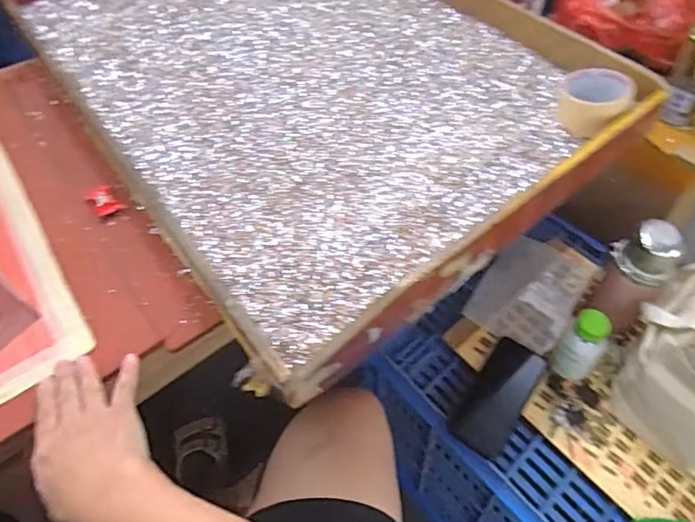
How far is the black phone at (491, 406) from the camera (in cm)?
76.6
